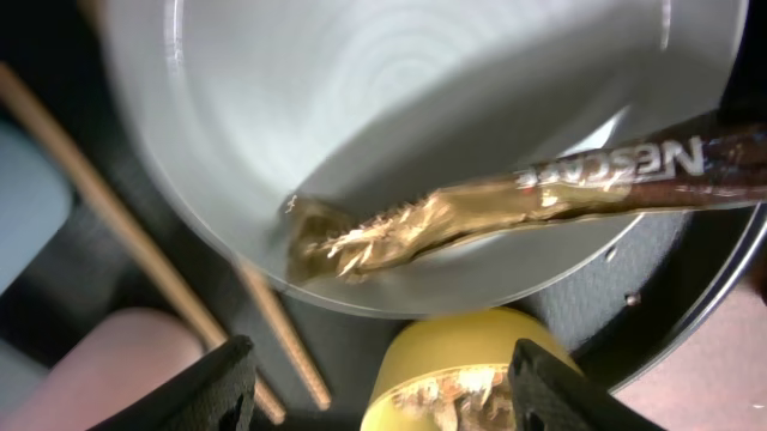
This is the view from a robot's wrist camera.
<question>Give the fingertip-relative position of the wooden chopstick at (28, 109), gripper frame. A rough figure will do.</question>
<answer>The gripper-frame move from the fingertips to the wooden chopstick at (28, 109) is 5 in left, 2 in up and 3 in forward.</answer>
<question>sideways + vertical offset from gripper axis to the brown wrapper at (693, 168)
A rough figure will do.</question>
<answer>Getting the TCP in line with the brown wrapper at (693, 168) takes 3 in right and 1 in up.</answer>
